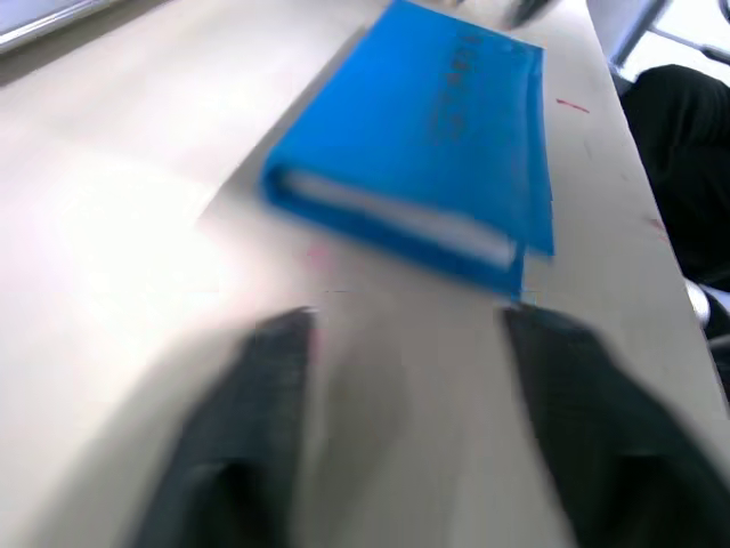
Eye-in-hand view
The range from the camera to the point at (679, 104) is 771 mm.
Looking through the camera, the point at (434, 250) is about 138 mm away.
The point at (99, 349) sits 98 mm from the camera.
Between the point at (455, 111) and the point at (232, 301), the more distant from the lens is the point at (455, 111).
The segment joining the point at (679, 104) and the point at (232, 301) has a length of 925 mm.
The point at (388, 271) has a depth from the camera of 134 mm.
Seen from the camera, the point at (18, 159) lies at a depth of 126 mm.
